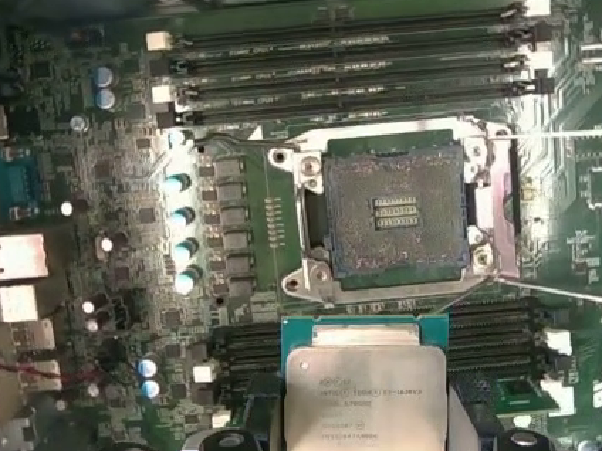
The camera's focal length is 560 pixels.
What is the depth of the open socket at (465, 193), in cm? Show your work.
Real size: about 7.6 cm
Edges: (465, 117), (465, 291)
Apparent size = 291 - 117 = 174 px
Depth = focal length * real size / apparent size = 560 * 7.6 / 174 = 24.5 cm
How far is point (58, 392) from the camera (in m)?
0.24
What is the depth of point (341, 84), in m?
0.23
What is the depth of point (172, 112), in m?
0.22
